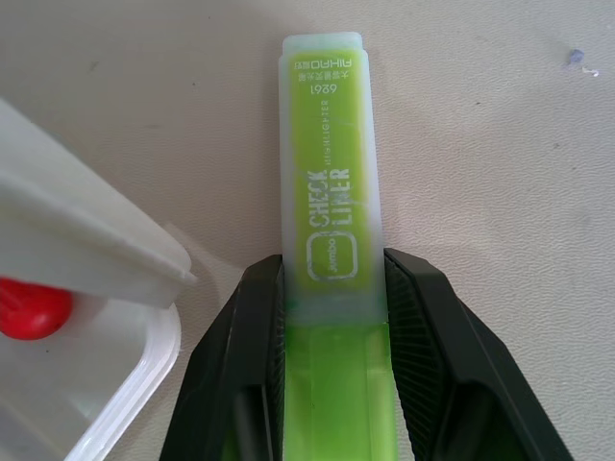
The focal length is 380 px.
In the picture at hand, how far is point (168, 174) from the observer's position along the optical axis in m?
0.108

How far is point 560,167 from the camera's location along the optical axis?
10.7 cm

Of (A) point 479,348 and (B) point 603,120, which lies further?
(B) point 603,120

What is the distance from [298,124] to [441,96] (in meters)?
0.047

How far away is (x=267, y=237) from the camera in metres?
0.106

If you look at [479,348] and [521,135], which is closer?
[479,348]

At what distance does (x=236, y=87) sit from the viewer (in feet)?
0.376

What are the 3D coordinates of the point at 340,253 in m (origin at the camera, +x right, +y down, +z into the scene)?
(0.009, 0.005, 0.088)

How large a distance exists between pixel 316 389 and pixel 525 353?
5.6 cm

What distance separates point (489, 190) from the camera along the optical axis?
106mm

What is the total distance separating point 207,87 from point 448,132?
0.240 ft

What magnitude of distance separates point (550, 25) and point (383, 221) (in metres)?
0.083

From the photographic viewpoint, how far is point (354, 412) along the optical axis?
0.085 meters

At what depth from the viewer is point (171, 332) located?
9.5cm

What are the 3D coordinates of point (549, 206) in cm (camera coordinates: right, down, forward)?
(6.9, -0.7, 10.4)

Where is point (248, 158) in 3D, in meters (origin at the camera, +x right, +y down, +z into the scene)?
(-0.016, -0.021, 0.110)

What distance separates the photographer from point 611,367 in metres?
0.095

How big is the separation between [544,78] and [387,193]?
61mm

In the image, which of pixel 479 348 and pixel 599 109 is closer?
pixel 479 348

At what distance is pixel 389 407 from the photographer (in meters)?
0.085

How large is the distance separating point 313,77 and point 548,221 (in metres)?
0.075
